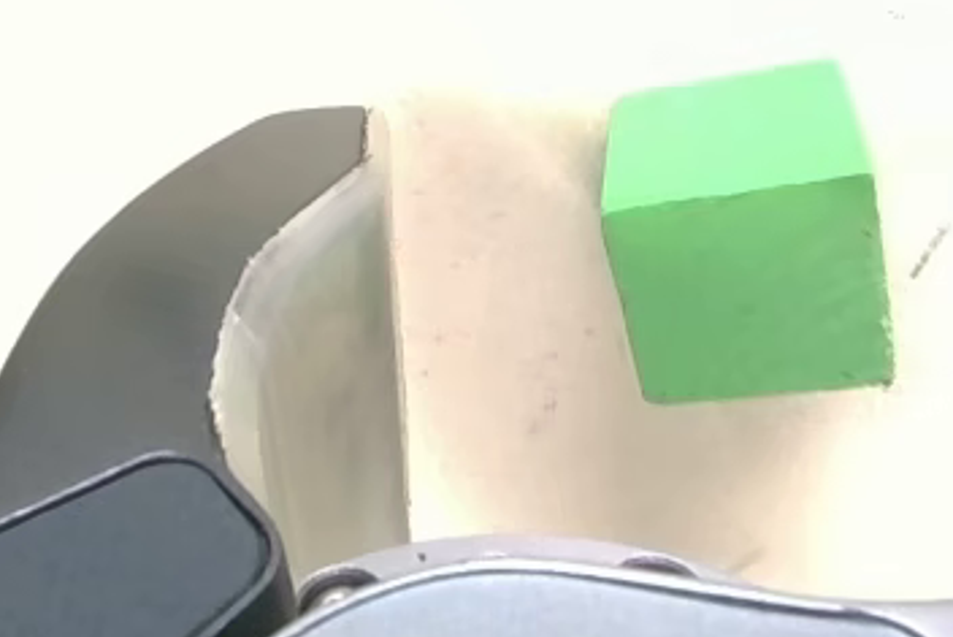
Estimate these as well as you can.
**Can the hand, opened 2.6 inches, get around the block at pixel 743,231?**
yes

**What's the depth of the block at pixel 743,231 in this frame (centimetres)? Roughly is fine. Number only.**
16

